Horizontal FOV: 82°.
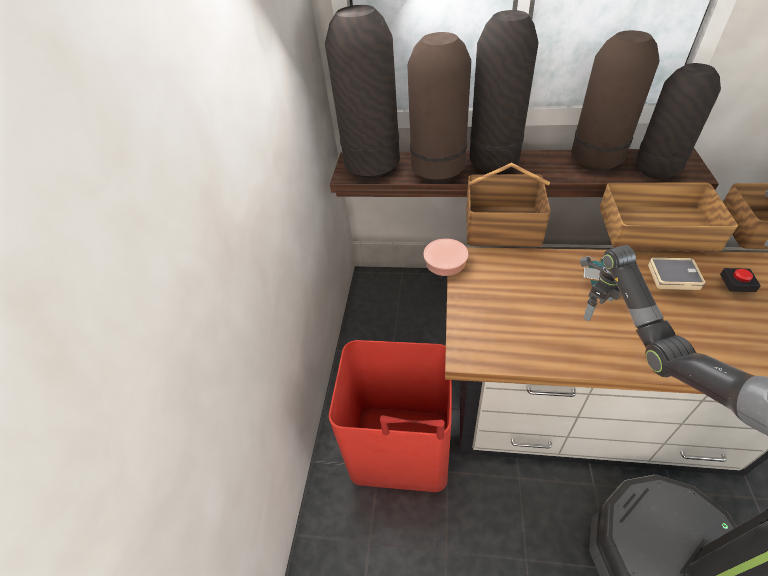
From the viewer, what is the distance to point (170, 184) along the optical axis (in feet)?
3.452

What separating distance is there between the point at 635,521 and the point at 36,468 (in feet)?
6.392

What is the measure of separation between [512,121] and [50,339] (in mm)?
1795

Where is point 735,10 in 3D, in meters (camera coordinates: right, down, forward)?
(1.503, -1.186, 1.903)

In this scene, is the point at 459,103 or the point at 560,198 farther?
the point at 560,198

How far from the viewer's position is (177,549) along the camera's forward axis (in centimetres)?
112.5

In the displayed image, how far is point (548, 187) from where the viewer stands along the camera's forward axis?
2.055 meters

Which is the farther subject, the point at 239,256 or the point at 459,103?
the point at 459,103

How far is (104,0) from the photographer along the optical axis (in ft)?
2.744

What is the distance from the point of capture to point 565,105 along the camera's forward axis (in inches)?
86.90

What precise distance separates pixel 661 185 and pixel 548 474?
1416 millimetres

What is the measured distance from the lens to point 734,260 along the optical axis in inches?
69.57

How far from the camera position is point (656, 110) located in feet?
6.076

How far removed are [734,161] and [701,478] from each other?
164.8 centimetres

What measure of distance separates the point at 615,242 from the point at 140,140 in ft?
5.660

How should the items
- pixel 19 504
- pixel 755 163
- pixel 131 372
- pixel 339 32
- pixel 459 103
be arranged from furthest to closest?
pixel 755 163
pixel 459 103
pixel 339 32
pixel 131 372
pixel 19 504

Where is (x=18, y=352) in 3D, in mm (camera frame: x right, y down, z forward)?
(-565, 100, 688)

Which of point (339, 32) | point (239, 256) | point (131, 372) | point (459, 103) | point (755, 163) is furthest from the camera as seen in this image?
point (755, 163)

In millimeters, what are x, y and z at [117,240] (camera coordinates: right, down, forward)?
(-532, -95, 888)

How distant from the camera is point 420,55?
1.732 metres

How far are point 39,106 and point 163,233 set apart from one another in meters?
0.362

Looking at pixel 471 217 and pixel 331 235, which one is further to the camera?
pixel 331 235

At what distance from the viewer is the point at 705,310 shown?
161.3 cm
